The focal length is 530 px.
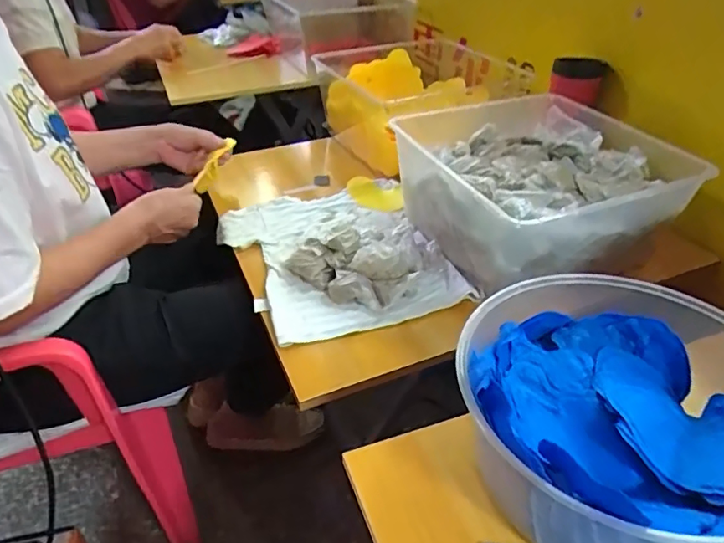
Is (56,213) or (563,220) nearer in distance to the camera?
(563,220)

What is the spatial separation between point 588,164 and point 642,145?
7.1 cm

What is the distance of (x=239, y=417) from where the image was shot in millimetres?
1002

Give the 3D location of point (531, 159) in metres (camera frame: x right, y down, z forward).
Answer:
(0.247, -0.163, 0.775)

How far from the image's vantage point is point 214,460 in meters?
1.009

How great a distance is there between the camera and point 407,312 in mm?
625

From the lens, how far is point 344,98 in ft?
3.148

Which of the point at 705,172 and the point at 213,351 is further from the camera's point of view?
the point at 213,351

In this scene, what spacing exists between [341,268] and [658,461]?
398 millimetres

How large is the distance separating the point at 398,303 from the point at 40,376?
43.3 centimetres

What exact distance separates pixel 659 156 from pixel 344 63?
0.621 m

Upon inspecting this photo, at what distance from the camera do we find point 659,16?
0.871 meters

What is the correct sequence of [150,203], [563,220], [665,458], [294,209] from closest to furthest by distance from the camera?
1. [665,458]
2. [563,220]
3. [150,203]
4. [294,209]

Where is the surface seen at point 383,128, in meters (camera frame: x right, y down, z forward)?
(0.038, -0.253, 0.935)

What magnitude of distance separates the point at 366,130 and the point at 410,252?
1.396ft

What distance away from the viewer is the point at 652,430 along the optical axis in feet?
1.277

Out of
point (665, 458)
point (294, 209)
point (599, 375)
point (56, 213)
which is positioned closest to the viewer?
point (665, 458)

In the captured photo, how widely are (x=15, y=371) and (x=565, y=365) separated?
0.572 metres

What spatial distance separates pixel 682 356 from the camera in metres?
0.443

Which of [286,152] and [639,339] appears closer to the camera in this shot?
[639,339]

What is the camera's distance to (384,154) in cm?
104.7

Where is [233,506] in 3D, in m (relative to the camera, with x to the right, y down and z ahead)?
(-0.230, 0.421, 0.946)

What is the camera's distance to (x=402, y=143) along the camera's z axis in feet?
2.345
